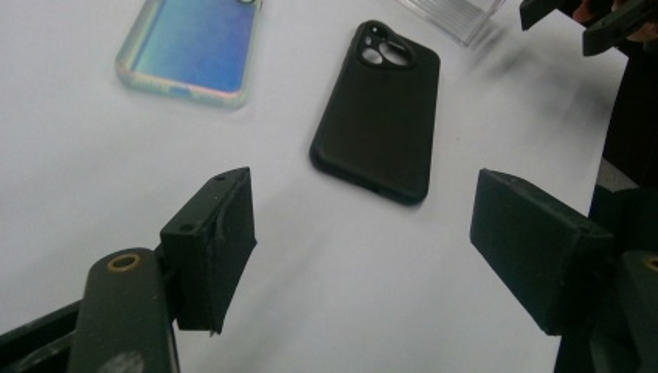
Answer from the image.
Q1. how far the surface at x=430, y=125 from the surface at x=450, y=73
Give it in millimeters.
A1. Just about 89 mm.

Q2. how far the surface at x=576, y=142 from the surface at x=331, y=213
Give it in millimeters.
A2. Just about 258 mm.

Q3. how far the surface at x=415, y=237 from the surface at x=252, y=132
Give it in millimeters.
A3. Just about 115 mm.

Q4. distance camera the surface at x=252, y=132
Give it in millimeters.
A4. Looks like 202 mm.

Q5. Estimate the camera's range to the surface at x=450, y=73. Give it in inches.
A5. Depth: 11.8 in.

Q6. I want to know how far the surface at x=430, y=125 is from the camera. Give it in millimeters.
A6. The surface at x=430, y=125 sits about 241 mm away.

